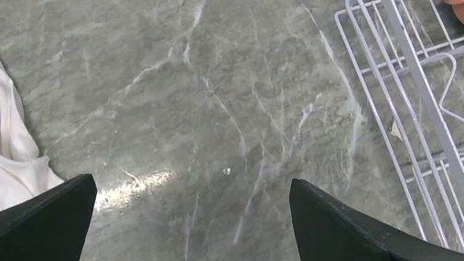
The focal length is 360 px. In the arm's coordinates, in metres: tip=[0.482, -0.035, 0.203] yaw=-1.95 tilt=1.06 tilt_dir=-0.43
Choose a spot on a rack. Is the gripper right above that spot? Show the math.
Rack: at (447, 136)
Where the gripper would land: (182, 198)
Gap right in the picture ≈ 0.178 m
Gap up in the picture ≈ 0.041 m
Picture right, in the arm's axes = (cos(yaw), sin(yaw)) = (cos(-1.95), sin(-1.95)) = (-0.370, -0.929)
Picture up, in the arm's axes = (-sin(yaw), cos(yaw)) = (0.929, -0.370)
Move = gap right × picture right + gap up × picture up = 0.178 × (-0.370, -0.929) + 0.041 × (0.929, -0.370) = (-0.028, -0.181) m
Goal = tip + move = (0.482, -0.035) + (-0.028, -0.181) = (0.454, -0.216) m
Length of the move = √((-0.028)² + (-0.181)²) = 0.183 m
Lined up (within 0.02 m)? 0.183 ≥ 0.02, so no
